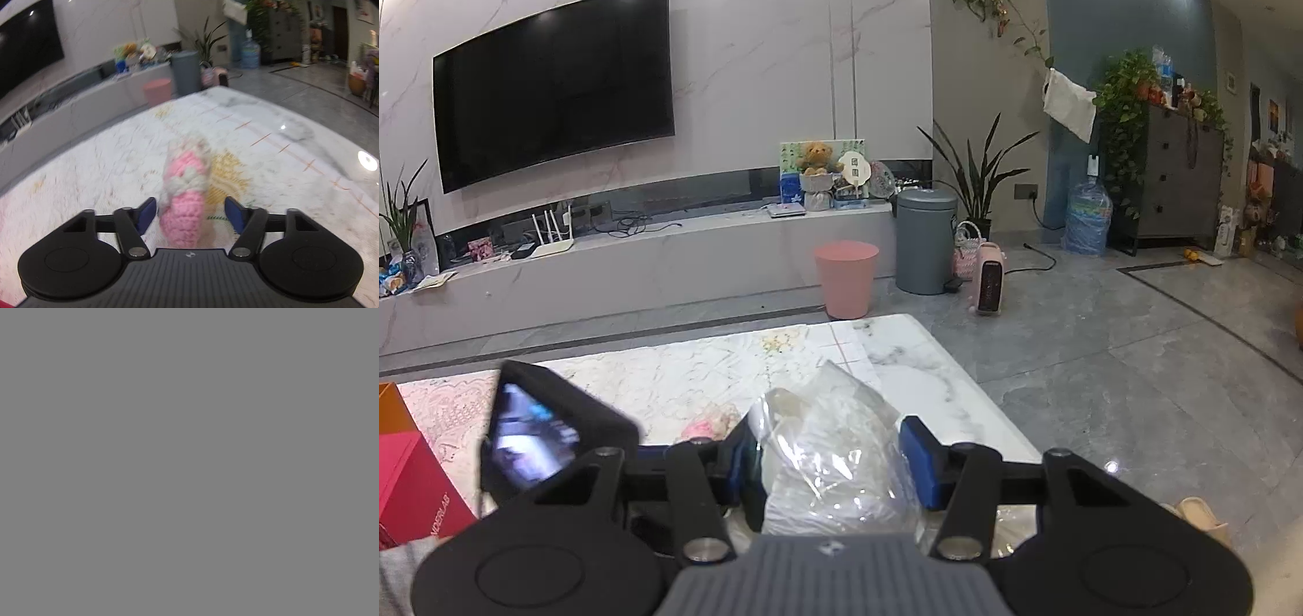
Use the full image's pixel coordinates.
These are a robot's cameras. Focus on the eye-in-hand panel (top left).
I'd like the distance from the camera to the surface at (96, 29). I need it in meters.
approx. 1.065 m
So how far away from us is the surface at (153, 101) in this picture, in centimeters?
approx. 118.9 cm
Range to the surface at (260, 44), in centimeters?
approx. 193.1 cm
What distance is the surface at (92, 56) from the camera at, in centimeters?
approx. 118.5 cm
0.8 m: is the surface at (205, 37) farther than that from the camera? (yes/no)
yes
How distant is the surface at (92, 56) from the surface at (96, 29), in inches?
approx. 10.0 in
